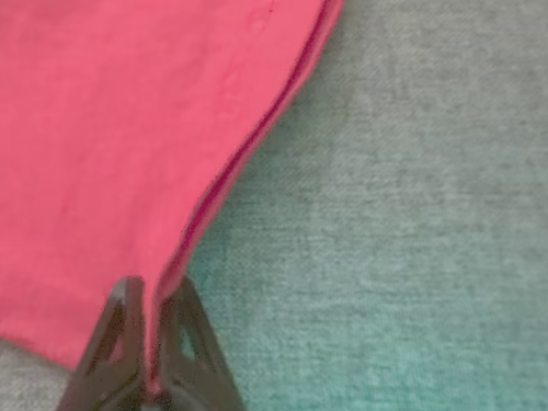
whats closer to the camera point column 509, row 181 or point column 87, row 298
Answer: Point column 87, row 298
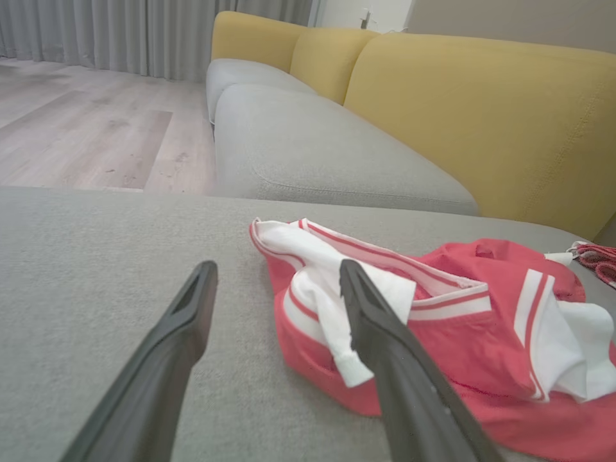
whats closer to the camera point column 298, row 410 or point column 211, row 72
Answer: Point column 298, row 410
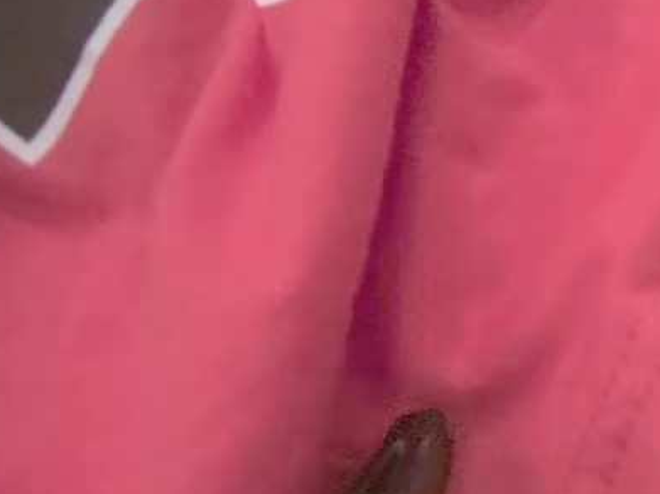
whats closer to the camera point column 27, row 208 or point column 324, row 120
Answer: Point column 324, row 120
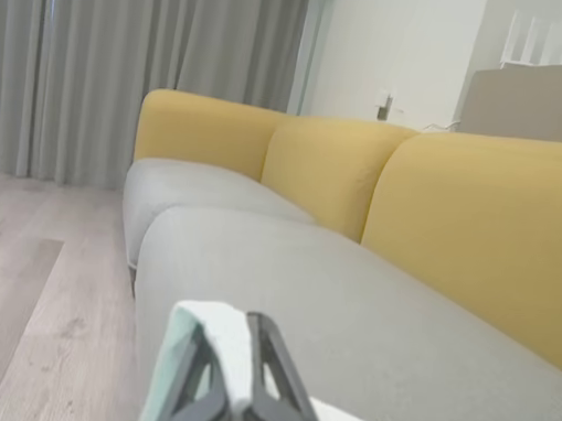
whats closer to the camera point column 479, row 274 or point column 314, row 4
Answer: Point column 479, row 274
